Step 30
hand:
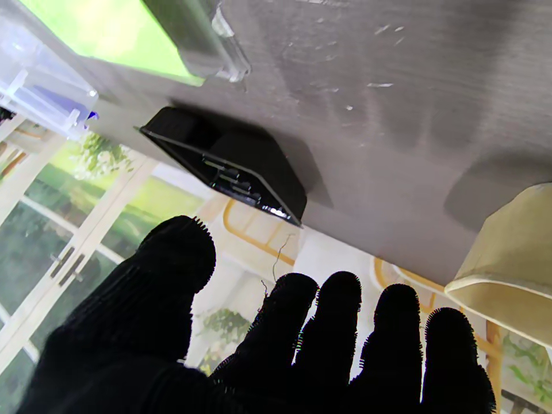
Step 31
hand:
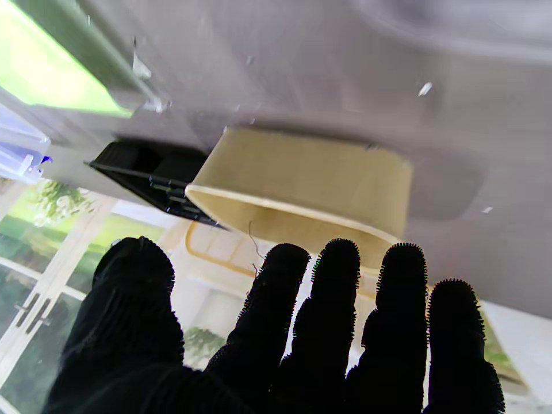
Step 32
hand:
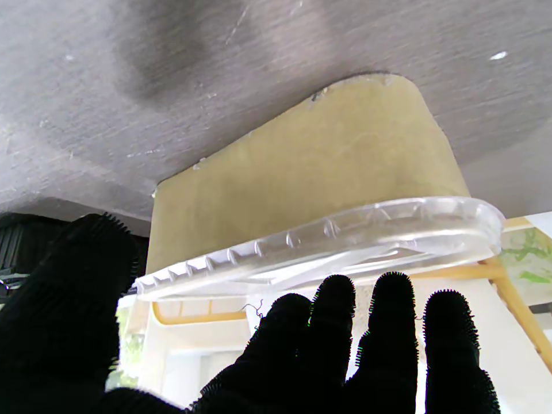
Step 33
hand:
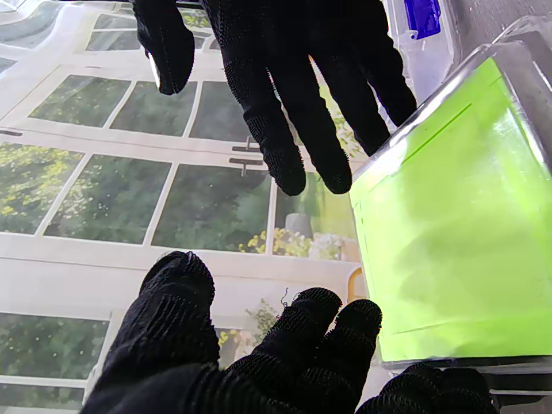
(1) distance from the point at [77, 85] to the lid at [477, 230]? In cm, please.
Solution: 94
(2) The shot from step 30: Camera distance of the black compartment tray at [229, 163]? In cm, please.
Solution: 27
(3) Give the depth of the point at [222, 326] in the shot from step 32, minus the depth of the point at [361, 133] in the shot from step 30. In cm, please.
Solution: 24
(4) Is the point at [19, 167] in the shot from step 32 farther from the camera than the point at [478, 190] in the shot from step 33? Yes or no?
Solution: Yes
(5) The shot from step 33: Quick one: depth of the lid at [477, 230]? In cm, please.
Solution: 11
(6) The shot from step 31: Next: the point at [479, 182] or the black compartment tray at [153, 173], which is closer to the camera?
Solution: point at [479, 182]
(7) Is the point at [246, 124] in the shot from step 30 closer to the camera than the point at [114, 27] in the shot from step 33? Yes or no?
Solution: Yes
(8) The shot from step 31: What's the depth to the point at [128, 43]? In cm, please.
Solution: 20
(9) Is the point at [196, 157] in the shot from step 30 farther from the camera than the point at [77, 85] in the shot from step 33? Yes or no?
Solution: No
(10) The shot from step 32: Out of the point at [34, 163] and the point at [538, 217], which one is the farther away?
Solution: point at [538, 217]
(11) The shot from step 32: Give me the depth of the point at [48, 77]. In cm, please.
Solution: 9
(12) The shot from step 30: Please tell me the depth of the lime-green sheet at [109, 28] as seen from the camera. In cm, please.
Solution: 18
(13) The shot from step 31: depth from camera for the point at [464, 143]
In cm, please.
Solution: 17
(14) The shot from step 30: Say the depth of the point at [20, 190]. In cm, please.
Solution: 72
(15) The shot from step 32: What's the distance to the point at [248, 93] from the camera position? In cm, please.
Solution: 10
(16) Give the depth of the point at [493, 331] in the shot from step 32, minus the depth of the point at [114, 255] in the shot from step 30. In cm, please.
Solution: -32
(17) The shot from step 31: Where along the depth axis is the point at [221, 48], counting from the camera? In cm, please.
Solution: 17
